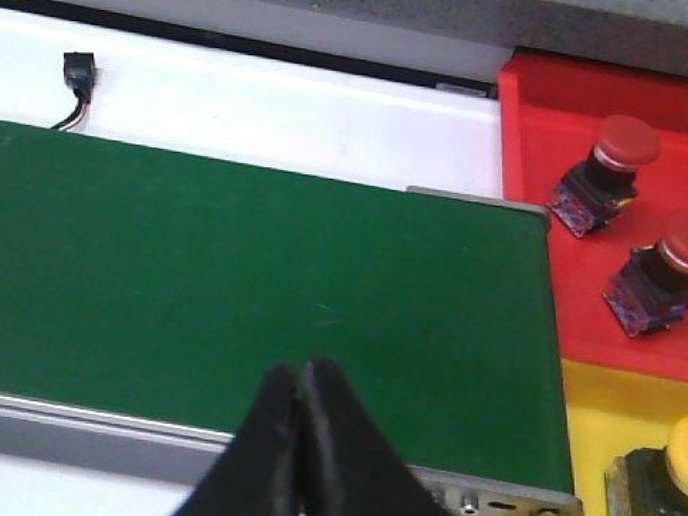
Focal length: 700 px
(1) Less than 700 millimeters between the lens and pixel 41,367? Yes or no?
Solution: Yes
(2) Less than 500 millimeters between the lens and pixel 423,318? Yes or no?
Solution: Yes
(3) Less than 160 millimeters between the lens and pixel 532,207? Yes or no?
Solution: No
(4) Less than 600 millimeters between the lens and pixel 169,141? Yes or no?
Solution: Yes
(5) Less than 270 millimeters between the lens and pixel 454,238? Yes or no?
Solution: No
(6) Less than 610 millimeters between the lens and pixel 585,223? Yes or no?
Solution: Yes
